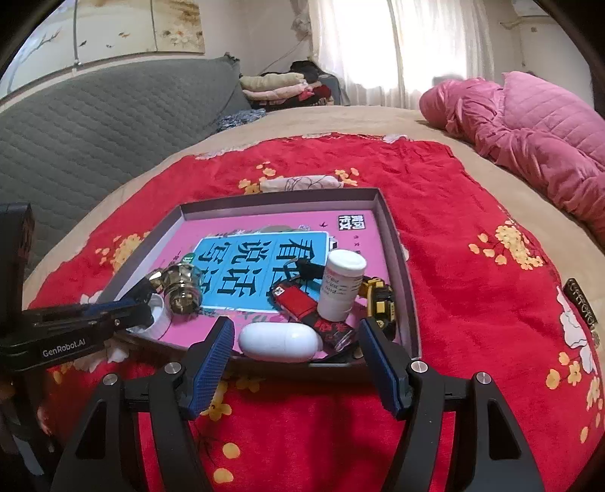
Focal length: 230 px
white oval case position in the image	(280, 342)
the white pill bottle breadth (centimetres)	2.6
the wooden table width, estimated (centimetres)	Not in view.
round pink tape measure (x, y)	Round pink tape measure not found.
